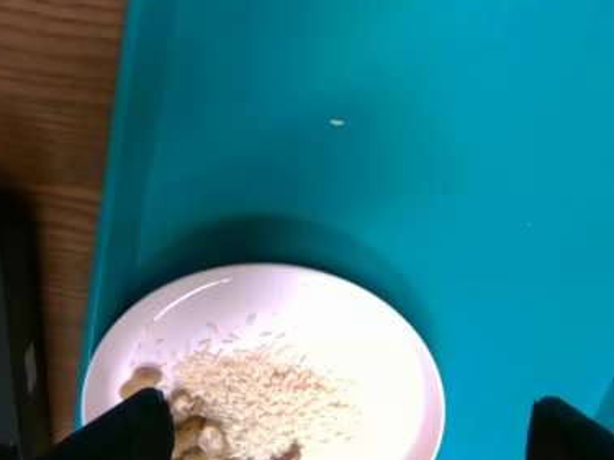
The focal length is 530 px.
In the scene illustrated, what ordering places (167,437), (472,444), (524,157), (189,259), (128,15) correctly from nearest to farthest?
(167,437) → (128,15) → (524,157) → (189,259) → (472,444)

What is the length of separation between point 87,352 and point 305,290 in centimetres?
11.3

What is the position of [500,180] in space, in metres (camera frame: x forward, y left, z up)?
(0.252, -0.094, 0.024)

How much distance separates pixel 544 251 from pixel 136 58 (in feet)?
0.702

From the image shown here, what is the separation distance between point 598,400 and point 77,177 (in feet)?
1.006

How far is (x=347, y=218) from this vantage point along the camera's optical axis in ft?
0.850

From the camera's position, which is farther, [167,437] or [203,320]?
[203,320]

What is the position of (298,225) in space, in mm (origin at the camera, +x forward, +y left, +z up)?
(260, 3, 2)

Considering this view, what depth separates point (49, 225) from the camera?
26.6 cm

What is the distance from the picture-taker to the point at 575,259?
0.266m

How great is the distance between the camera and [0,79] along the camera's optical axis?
0.242 meters

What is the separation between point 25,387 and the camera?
26.4cm

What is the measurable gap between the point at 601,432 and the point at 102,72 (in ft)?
0.770

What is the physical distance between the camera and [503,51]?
0.231 m

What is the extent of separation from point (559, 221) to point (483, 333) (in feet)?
0.235

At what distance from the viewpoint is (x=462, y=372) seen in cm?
29.1

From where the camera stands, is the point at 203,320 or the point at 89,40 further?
the point at 203,320

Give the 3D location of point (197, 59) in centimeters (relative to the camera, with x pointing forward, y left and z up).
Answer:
(23.4, 4.7, 7.4)

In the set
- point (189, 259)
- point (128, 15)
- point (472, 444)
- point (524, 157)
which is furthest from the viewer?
point (472, 444)

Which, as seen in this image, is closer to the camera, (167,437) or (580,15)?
(167,437)

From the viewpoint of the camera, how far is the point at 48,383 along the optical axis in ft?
0.977

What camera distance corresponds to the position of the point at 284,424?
0.923ft

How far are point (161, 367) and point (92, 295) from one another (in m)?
0.053
